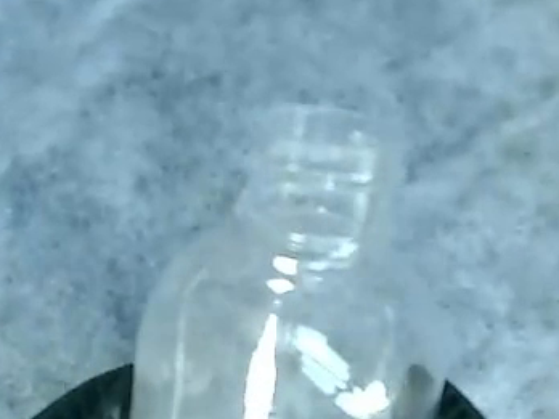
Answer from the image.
Estimate the extra distance from the camera to pixel [103, 370] compared with pixel [137, 63]. Measure in cm.
2.1 cm
How far does the camera sit from the bottle located at [267, 299], in cm?
11.0 cm
Camera-to-pixel [204, 317] range, in cm?
11.0 cm
Distance of pixel [334, 76] from the lens, in cm?
10.6 cm
Find the depth of pixel [315, 370]. Measure in cm.
11.1 cm
I need the actual distance from pixel [204, 317] to the bottle located at [267, 299], not the on-screen one. Measure in cm.
1.0 cm
